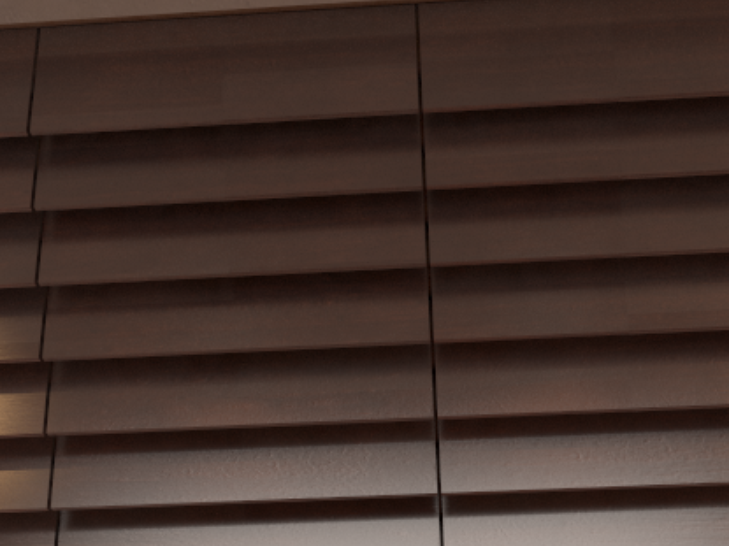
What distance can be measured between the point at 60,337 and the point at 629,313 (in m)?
1.42

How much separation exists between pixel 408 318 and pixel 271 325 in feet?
1.12

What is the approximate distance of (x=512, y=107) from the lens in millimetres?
3837

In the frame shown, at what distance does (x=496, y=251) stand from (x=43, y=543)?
53.9 inches

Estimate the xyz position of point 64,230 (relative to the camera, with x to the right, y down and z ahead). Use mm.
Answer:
(-766, -107, 3960)

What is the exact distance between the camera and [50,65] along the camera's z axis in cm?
399

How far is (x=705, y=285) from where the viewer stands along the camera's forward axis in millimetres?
3855

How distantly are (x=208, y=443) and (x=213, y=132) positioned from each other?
31.1 inches

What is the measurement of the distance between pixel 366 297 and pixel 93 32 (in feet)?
3.25

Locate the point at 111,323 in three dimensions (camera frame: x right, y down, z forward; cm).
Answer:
(-64, 13, 393)

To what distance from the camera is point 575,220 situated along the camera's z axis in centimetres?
386

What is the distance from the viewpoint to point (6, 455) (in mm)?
3973

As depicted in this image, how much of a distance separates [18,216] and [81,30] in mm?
510

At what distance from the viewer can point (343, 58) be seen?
393cm

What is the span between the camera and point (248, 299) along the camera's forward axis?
3930 mm

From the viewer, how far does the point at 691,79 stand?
381cm

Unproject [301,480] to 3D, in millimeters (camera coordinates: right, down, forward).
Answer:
(-158, 519, 3882)

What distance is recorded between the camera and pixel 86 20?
13.1ft
